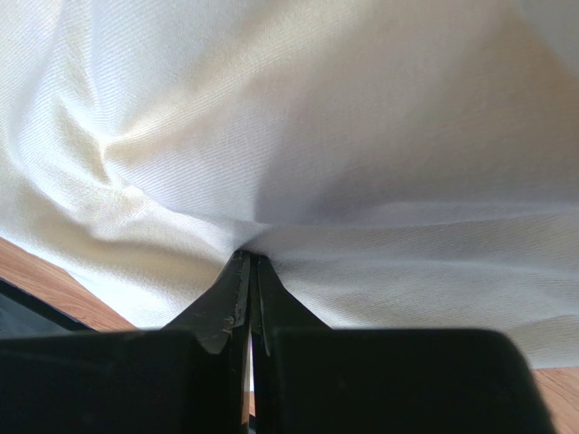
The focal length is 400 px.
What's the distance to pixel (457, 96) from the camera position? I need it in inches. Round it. Roughly 4 inches from the viewpoint.
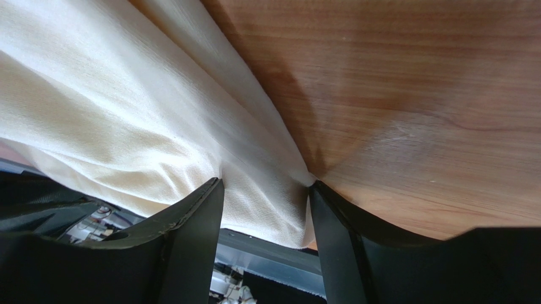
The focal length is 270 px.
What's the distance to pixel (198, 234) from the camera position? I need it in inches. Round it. Roughly 4 inches from the viewpoint.
